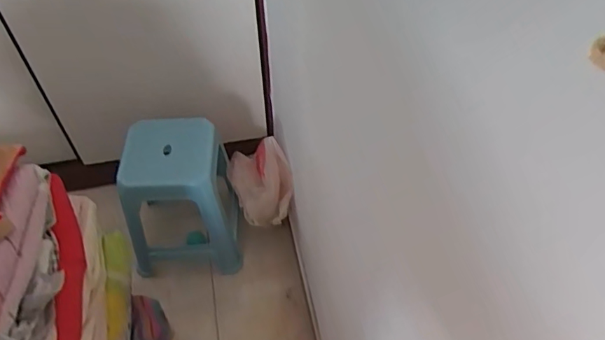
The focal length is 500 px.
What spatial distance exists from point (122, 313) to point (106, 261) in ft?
0.47

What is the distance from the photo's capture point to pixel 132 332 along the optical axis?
147.4cm

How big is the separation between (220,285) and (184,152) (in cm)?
58.1

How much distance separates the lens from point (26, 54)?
5.174ft

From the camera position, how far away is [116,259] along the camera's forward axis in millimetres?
1350

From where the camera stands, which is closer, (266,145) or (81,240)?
(81,240)

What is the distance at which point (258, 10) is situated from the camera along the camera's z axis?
1.82 meters

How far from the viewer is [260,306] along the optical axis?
1.86m

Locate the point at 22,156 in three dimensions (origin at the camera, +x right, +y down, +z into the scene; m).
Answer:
(-0.583, -0.028, 1.037)

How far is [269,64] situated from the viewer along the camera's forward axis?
6.623 ft

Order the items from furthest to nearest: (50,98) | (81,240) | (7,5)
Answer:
(50,98)
(7,5)
(81,240)

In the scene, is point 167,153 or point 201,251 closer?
point 167,153

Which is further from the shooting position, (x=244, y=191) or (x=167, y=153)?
(x=244, y=191)

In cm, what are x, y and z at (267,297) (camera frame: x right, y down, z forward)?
(-12.8, 47.0, 183.8)

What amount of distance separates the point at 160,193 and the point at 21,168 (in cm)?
48.8

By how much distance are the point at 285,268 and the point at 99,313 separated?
728mm

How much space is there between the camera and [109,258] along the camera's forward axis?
1345 mm

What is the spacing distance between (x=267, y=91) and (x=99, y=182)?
2.601ft

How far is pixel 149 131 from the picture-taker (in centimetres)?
156.4

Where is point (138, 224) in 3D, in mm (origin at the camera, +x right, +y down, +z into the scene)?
(-561, 188, 1707)

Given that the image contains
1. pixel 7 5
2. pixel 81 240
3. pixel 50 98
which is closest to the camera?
pixel 81 240

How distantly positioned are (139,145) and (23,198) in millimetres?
654

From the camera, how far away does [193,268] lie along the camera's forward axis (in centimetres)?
185.4
